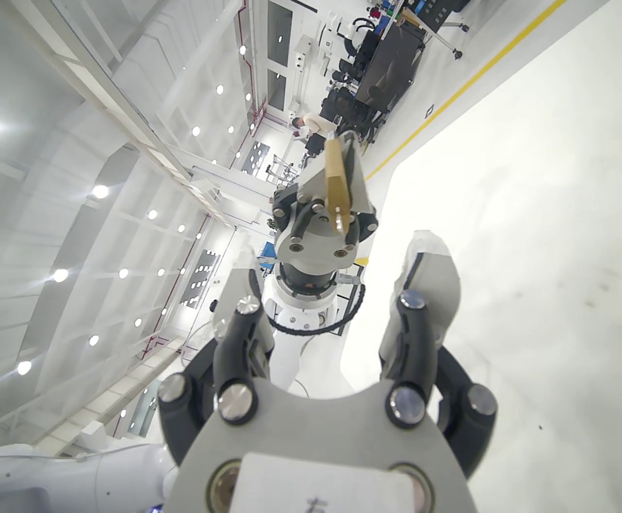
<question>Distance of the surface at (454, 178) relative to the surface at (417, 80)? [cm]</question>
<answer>349.9 cm</answer>
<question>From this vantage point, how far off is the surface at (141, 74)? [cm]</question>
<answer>287.3 cm</answer>
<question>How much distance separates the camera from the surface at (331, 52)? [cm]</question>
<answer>427.0 cm</answer>
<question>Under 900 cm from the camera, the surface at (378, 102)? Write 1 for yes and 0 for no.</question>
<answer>1</answer>
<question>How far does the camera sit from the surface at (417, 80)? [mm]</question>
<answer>3030 mm</answer>
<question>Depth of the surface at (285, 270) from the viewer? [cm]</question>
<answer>23.6 cm</answer>
